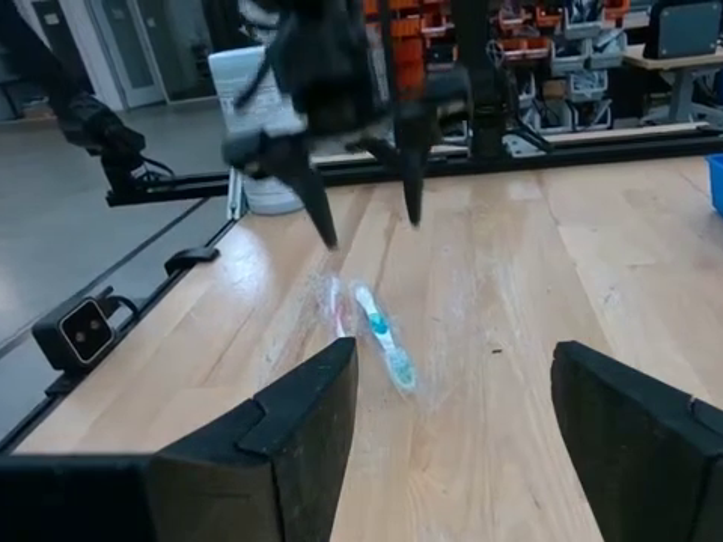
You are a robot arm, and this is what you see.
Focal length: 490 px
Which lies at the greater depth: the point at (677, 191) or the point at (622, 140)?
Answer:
Of the point at (677, 191) and the point at (622, 140), the one farther from the camera is the point at (622, 140).
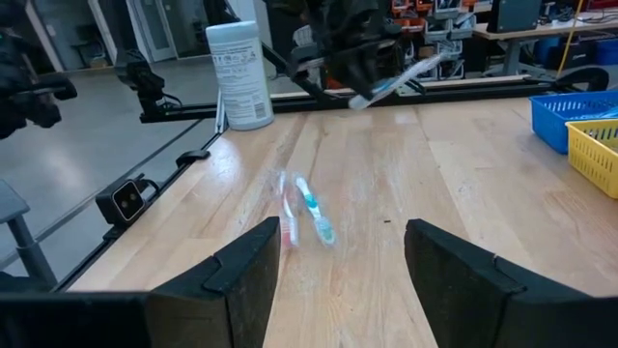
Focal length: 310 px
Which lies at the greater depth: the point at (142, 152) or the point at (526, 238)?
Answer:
Of the point at (142, 152) and the point at (526, 238), the one farther from the camera is the point at (142, 152).
